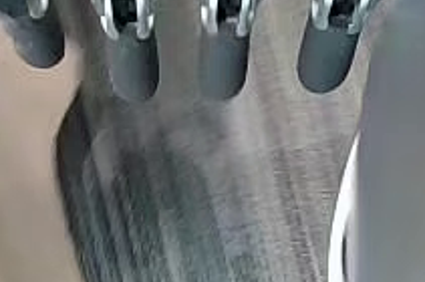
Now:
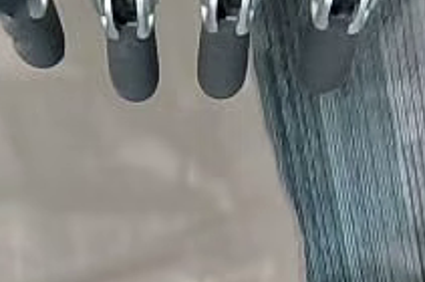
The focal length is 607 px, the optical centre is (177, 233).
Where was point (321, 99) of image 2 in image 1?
[163, 218]
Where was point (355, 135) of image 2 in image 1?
[192, 250]
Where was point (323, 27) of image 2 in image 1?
on the gripper
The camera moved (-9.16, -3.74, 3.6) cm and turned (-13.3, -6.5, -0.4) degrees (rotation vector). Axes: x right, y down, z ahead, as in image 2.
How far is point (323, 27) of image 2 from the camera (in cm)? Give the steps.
In image 1: it moves with the camera, so can't triangulate
Depth ≈ 12.7 cm
